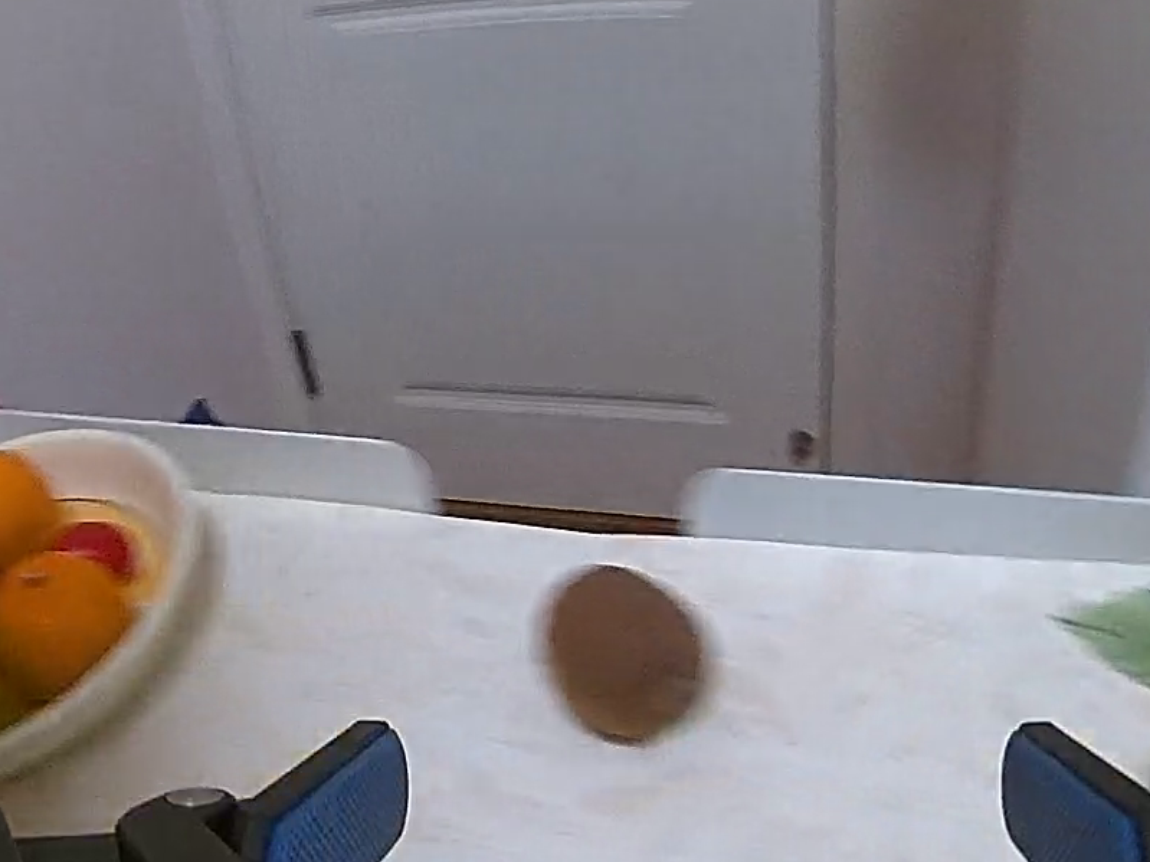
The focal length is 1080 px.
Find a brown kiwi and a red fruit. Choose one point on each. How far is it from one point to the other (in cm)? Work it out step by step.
Brown kiwi: pixel (622, 641), depth ≈ 32.7 cm
Red fruit: pixel (102, 537), depth ≈ 38.4 cm
Offset in the image plane ≈ 21.6 cm
Depth offset = 38.4 - 32.7 = 5.7 cm
Straight-line distance = √(offset in the image plane² + depth offset²) = √(21.6² + 5.7²) = 22.3 cm
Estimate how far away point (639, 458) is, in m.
1.507
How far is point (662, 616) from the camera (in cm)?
33.3
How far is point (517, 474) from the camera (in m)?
1.567
